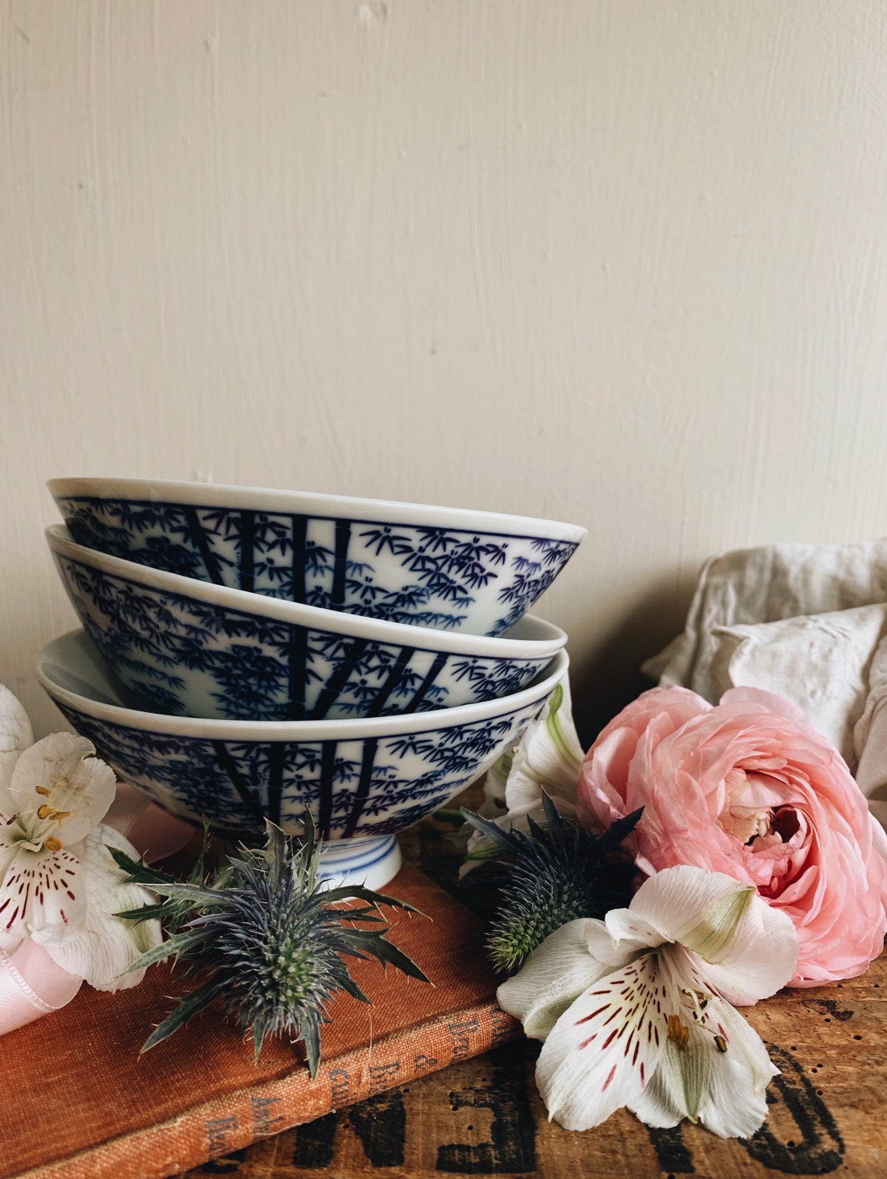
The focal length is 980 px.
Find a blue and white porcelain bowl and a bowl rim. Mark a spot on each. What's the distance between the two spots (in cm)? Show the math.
Blue and white porcelain bowl: pixel (327, 550), depth: about 20.9 cm
Bowl rim: pixel (310, 504), depth: about 20.3 cm
Gap in the image plane: about 1.0 cm
Depth gap = 20.9 - 20.3 = 0.6 cm
Straight-line distance = sqrt(gap in the image plane^2 + depth gap^2) = sqrt(1.0^2 + 0.6^2) = 1.2 cm
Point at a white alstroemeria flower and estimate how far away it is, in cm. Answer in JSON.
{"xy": [658, 1005], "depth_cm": 20.5}
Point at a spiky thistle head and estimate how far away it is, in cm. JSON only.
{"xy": [268, 939], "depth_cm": 19.2}
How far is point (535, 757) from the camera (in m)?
0.25
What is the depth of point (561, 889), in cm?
22.5
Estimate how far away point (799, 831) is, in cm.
22.8
